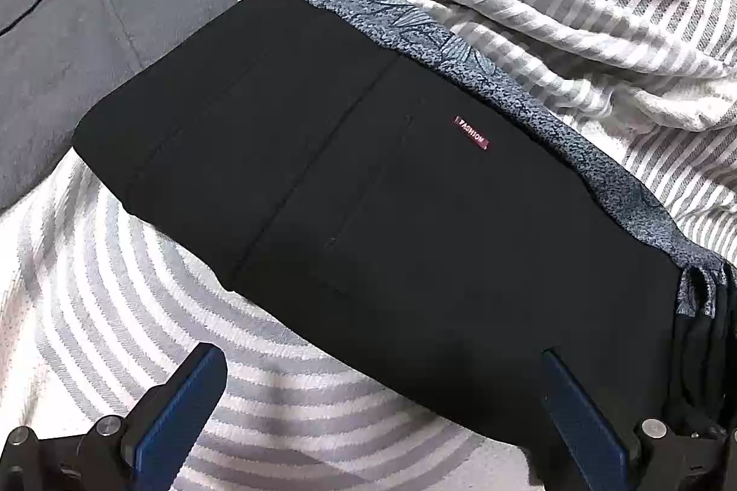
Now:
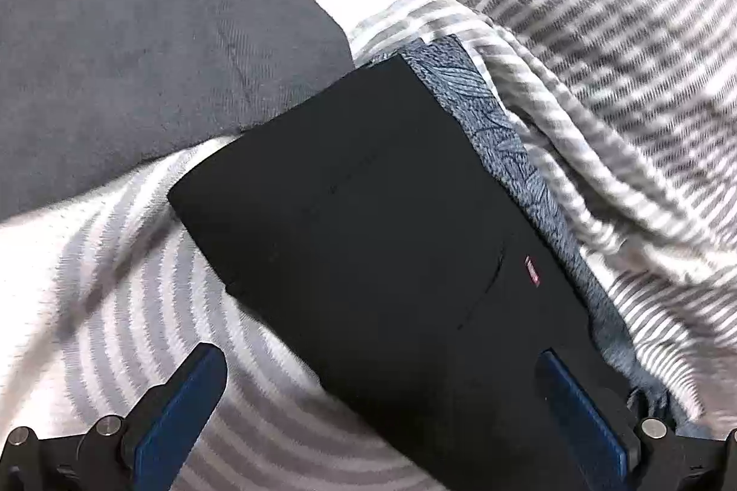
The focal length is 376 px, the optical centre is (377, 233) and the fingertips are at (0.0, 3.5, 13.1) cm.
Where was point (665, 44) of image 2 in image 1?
out of view
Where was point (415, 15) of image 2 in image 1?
out of view
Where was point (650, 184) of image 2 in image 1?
[606, 18]
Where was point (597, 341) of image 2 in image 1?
[614, 211]
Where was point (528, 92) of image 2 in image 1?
out of view
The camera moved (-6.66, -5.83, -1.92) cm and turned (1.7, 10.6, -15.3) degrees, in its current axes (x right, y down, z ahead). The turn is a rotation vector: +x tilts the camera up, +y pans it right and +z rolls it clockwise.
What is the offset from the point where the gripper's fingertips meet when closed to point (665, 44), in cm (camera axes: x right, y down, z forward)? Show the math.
Match in image 1: out of view, so can't triangulate
Depth by eye ≈ 17.1 cm
Right of the camera ≈ 19.3 cm
Down from the camera ≈ -12.7 cm
Offset = (right, down, depth) - fingertips = (19.3, -12.7, 17.1) - (0.0, 3.5, 13.1) = (19.3, -16.2, 4.0) cm
Between the fingers? no
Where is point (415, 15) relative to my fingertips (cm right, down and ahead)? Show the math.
Match in image 1: out of view, so can't triangulate
Depth by eye ≈ 22.0 cm
Right of the camera ≈ 2.6 cm
Down from the camera ≈ -14.6 cm
Offset = (right, down, depth) - fingertips = (2.6, -14.6, 22.0) - (0.0, 3.5, 13.1) = (2.6, -18.1, 8.9) cm
Between the fingers? no
